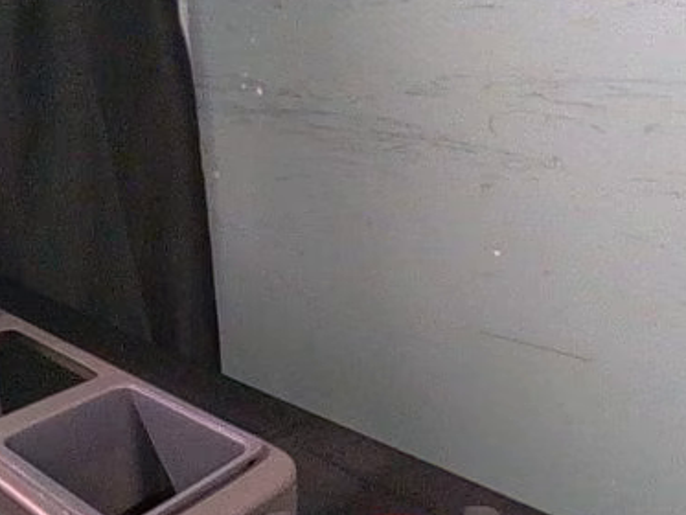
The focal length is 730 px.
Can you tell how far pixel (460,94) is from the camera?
~70.6 cm
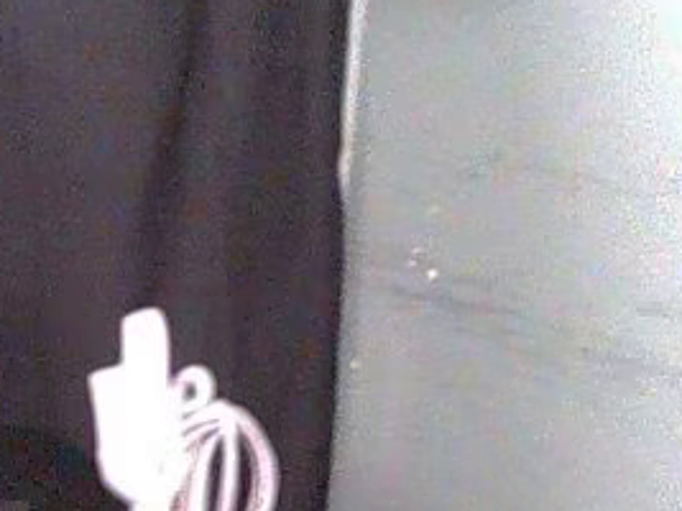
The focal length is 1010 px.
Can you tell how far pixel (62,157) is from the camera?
~92.4 cm
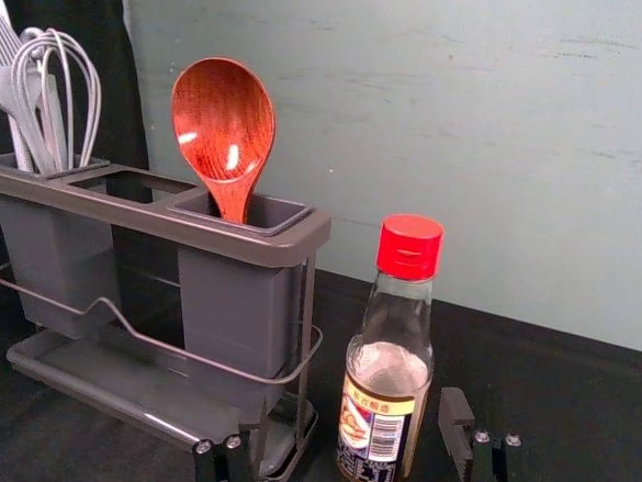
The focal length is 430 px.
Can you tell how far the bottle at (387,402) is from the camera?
~22.1 cm
